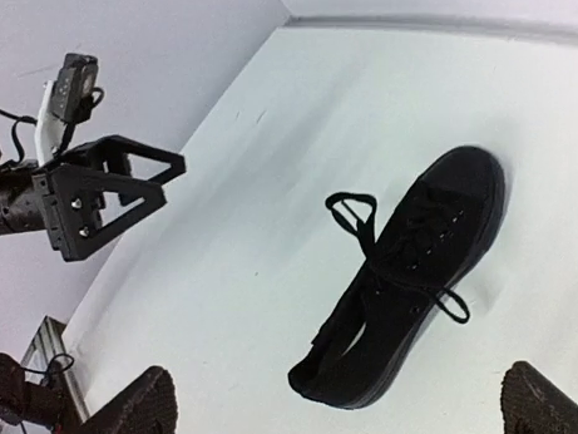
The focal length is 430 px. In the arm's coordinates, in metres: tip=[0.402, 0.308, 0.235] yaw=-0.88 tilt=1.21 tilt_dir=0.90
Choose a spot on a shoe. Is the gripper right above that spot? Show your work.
Shoe: pixel (441, 227)
Where the gripper would land: (510, 429)
Gap right in the image ≈ -0.022 m
Gap up in the image ≈ 0.161 m
Image right, in the arm's axes = (cos(yaw), sin(yaw)) = (cos(-0.88), sin(-0.88)) = (0.637, -0.771)
Image up, in the arm's axes = (-sin(yaw), cos(yaw)) = (0.771, 0.637)
Move = gap right * image right + gap up * image up = -0.022 * (0.637, -0.771) + 0.161 * (0.771, 0.637) = (0.110, 0.120) m
New position = tip + move = (0.402, 0.308) + (0.110, 0.120) = (0.512, 0.428) m
Length of the move = sqrt(0.110^2 + 0.120^2) = 0.163 m
Lined up (within 0.02 m)? 0.163 >= 0.02, so no
